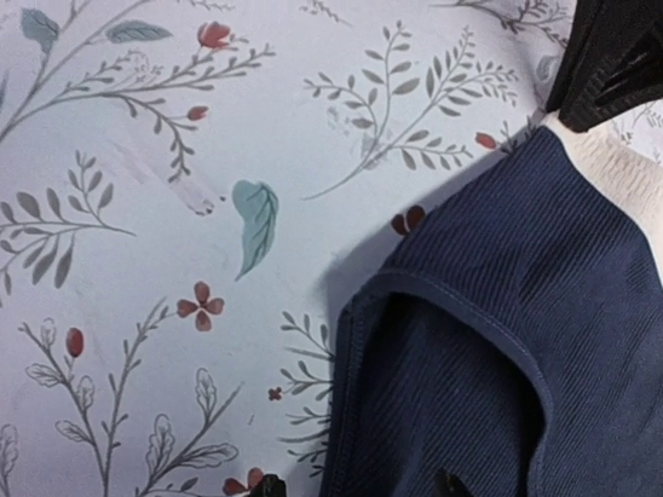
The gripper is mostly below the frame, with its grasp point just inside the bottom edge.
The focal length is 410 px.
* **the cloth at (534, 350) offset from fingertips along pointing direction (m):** 0.046
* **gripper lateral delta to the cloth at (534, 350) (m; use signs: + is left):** -0.059
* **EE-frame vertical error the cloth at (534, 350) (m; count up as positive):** 0.011
